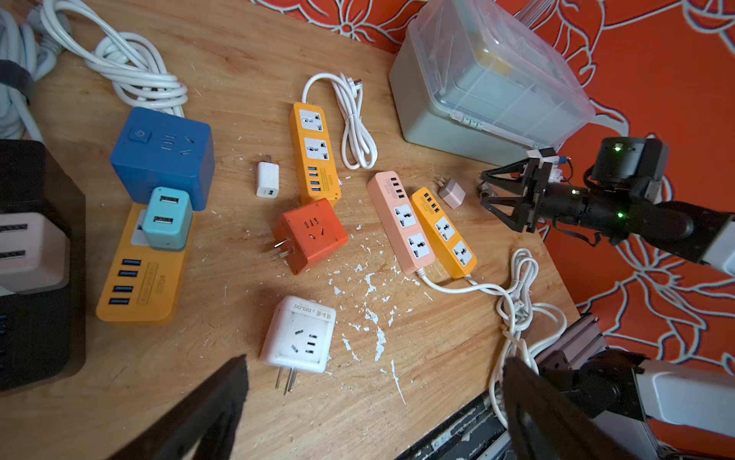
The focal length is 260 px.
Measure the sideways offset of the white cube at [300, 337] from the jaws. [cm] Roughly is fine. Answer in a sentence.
Seen from the wrist camera, the white cube at [300, 337] is offset from the fingertips by 7 cm to the left.
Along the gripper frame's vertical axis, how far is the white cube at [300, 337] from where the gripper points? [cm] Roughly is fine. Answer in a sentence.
The TCP, moving up or down in the tool frame to center on the white cube at [300, 337], needs to go 11 cm down.
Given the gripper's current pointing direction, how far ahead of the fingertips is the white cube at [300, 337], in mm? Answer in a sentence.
Counting only the direction the gripper points, the white cube at [300, 337] is ahead of the jaw tips by 109 mm.
